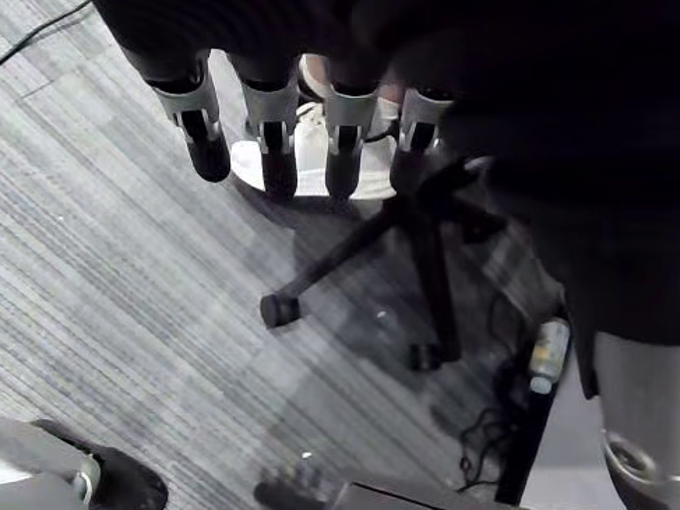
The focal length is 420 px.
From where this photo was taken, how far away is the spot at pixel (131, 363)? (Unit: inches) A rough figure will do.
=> approx. 22in
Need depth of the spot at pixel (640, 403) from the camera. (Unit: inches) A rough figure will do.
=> approx. 3in
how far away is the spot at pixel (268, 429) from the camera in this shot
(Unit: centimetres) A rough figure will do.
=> approx. 60cm
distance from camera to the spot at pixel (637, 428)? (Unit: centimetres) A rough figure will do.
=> approx. 9cm
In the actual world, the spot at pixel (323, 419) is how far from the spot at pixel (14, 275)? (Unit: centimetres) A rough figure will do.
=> approx. 44cm
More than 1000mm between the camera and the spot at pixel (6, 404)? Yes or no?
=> no
